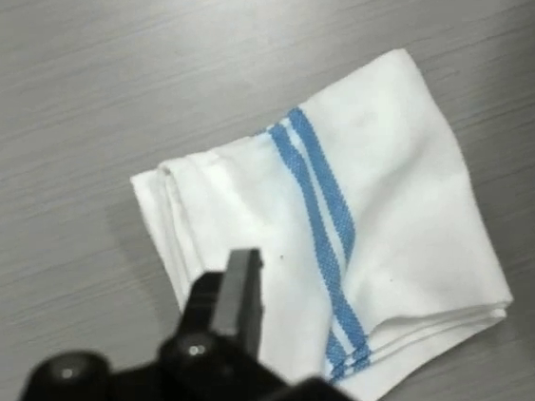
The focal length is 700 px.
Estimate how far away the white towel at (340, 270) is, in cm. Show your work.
Real size ≈ 15.4 cm
Edge pixels: (271, 127), (396, 384)
Size in the image = √((396 - 271)² + (384 - 127)²) = 286 px
Depth = focal length · real size / size in the image = 700 · 15.4 / 286 = 37.7 cm
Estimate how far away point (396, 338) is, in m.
0.38
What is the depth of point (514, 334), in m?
0.39
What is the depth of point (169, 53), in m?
0.39
